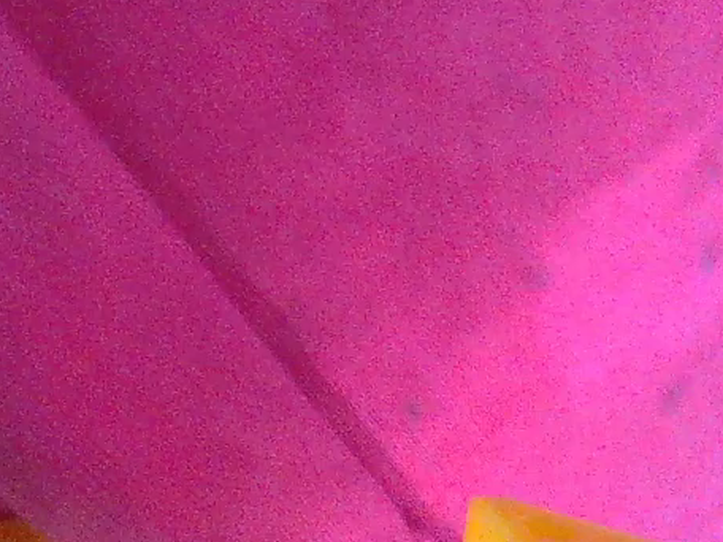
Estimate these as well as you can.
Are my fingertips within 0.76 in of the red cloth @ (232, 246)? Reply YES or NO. NO
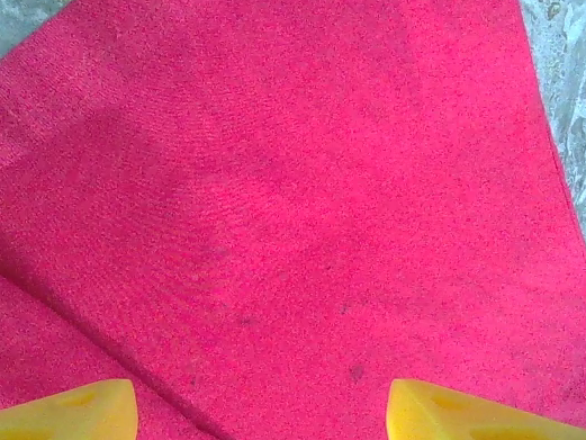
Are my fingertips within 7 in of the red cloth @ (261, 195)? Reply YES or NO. YES
